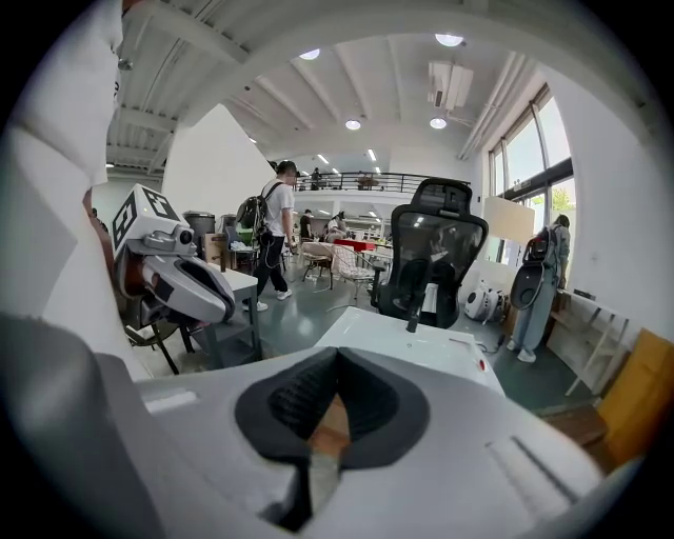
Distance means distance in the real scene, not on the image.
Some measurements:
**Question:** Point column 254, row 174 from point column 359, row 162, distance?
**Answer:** 418.6 centimeters.

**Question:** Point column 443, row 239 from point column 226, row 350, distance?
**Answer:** 169.5 centimeters.

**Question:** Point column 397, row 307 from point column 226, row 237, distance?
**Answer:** 288.2 centimeters.

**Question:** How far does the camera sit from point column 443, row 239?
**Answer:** 71.4 centimeters.

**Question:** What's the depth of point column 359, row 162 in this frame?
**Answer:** 572.4 centimeters.

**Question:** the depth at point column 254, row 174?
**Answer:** 346.5 centimeters.

